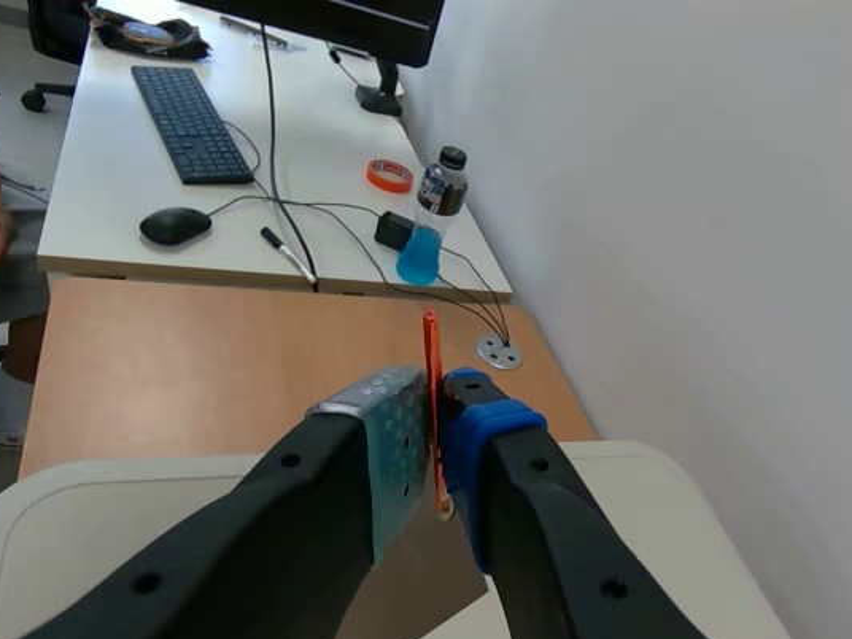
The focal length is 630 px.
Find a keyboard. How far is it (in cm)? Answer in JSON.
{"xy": [204, 151], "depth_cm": 105.3}
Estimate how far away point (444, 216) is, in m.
0.96
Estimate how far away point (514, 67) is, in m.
1.13
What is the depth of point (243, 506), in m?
0.08
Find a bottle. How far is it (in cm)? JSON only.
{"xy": [444, 182], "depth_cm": 90.8}
